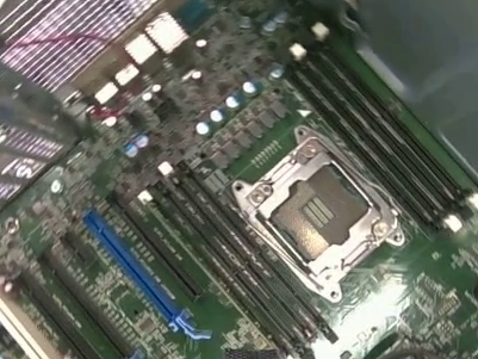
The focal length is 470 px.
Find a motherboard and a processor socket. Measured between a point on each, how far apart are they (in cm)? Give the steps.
Motherboard: pixel (249, 196), depth ≈ 31.1 cm
Processor socket: pixel (314, 208), depth ≈ 31.1 cm
Difference across the image ≈ 4.3 cm
Depth difference = 31.1 - 31.1 = 0.0 cm
Distance = √(difference across the image² + depth difference²) = √(4.3² + 0.0²) = 4.3 cm
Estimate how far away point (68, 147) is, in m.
0.315
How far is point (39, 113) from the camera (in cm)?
27.0
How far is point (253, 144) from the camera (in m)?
0.316
